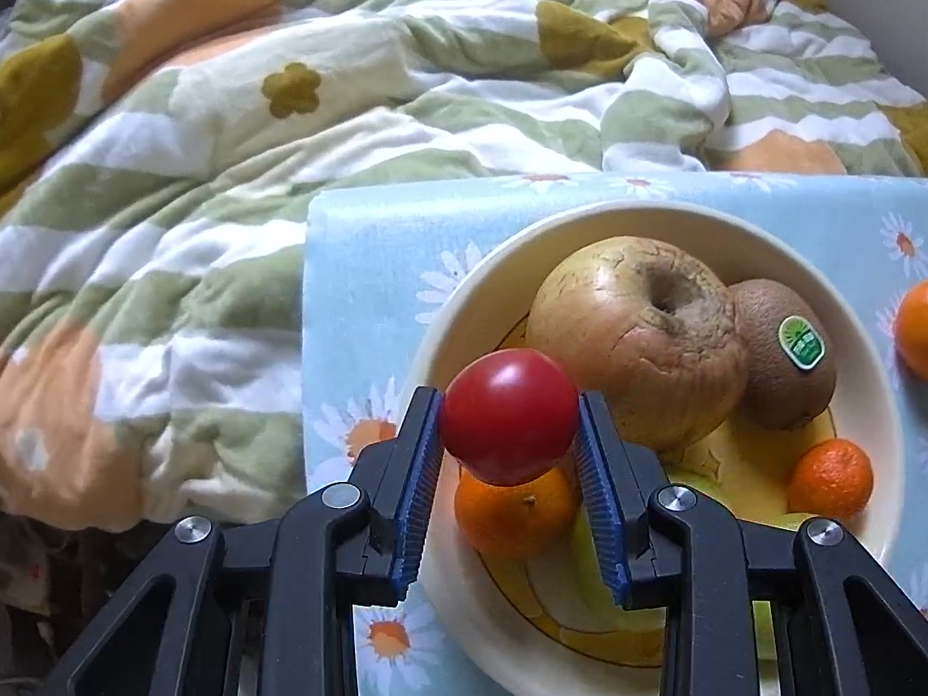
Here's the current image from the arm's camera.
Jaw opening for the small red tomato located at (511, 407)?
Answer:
1.2 inches
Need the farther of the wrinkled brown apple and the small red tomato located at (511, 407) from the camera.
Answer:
The wrinkled brown apple
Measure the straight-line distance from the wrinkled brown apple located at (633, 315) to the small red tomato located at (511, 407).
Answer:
1.8 inches
